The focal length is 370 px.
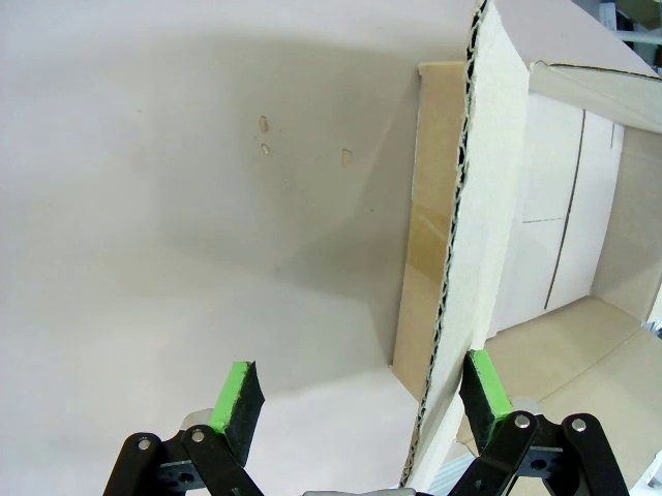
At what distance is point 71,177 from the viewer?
0.548 feet

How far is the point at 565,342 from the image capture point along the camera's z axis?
0.351 meters

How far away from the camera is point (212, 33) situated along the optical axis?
0.560 feet

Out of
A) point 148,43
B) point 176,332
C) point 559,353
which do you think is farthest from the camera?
point 559,353

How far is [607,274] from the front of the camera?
0.424m

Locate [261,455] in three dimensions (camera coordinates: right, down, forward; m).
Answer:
(-0.070, 0.171, 0.305)

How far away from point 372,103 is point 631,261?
40.8 cm

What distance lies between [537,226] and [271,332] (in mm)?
276

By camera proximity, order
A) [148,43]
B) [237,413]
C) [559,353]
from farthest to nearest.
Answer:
1. [559,353]
2. [148,43]
3. [237,413]

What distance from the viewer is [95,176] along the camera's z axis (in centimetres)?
17.3

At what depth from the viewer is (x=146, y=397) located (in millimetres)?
236

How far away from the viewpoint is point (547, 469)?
0.089 meters

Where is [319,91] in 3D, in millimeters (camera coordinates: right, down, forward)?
(-12, -106, 209)

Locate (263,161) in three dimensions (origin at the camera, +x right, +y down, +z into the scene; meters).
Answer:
(-0.045, -0.062, 0.213)

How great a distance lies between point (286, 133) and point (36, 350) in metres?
0.219

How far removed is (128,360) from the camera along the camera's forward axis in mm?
221

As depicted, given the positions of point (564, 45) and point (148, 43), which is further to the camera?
point (564, 45)

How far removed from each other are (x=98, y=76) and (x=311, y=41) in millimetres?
124

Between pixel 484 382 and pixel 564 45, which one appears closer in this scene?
pixel 484 382

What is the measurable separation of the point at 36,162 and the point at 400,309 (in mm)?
280

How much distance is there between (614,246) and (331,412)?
0.420 meters

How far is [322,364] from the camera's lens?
29.2cm

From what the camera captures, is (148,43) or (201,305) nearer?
(148,43)
